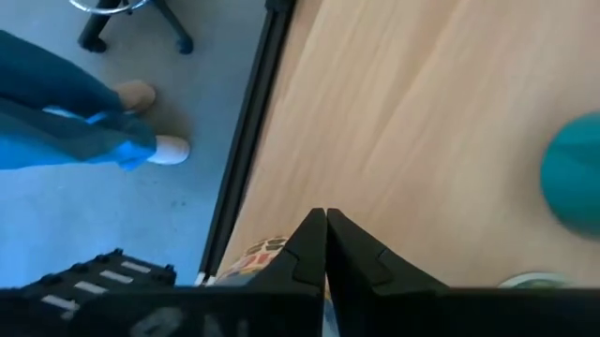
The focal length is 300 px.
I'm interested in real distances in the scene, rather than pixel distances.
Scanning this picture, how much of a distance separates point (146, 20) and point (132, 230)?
754 millimetres

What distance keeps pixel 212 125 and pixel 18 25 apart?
82.9cm

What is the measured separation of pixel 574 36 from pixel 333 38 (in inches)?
4.35

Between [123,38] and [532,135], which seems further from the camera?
[123,38]

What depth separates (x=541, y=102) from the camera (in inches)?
5.51

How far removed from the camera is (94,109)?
2.908 ft

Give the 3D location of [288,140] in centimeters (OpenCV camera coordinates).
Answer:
(-0.5, -1.3, 15.2)

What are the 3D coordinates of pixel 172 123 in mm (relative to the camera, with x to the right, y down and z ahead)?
(-441, -154, 1064)

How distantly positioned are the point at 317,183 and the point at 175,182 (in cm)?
101.1

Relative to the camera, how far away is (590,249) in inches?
5.40

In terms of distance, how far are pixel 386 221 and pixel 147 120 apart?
1.11 metres

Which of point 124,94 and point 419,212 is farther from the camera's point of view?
point 124,94

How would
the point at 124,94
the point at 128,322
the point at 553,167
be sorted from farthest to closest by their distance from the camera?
the point at 124,94, the point at 553,167, the point at 128,322

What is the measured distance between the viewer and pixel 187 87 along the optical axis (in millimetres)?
1059

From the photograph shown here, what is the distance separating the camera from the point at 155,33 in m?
1.07

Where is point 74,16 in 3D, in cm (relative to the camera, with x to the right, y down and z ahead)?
(-81.6, -54.9, 109.5)

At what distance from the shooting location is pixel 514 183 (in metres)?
0.14

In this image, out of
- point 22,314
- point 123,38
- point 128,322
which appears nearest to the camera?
point 128,322

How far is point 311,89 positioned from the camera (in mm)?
151

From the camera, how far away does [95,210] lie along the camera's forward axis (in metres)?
1.09

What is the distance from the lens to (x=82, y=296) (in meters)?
0.34

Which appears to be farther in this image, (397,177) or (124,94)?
(124,94)

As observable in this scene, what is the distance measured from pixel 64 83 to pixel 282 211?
88.6 centimetres
